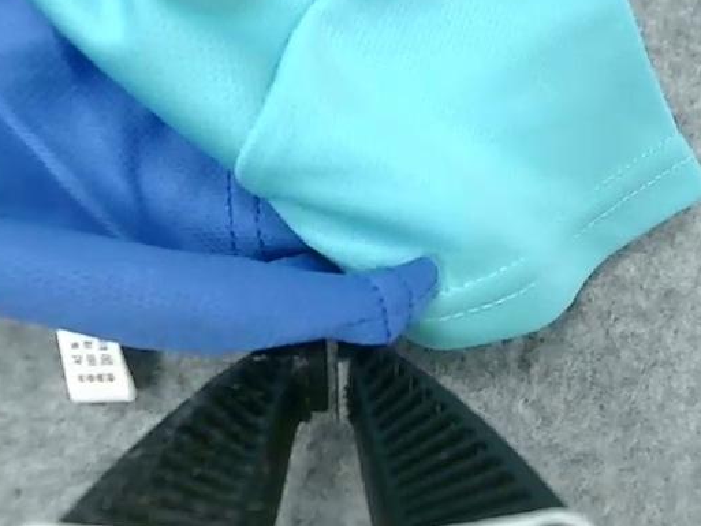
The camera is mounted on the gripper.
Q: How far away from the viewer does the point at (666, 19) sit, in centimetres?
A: 16.0 centimetres.
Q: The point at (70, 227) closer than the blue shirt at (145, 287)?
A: No.
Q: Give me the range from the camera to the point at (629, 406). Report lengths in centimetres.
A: 15.3 centimetres.
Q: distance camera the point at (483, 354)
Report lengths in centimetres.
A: 14.8 centimetres.
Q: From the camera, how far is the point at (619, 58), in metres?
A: 0.140 metres.
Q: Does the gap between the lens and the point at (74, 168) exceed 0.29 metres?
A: No.
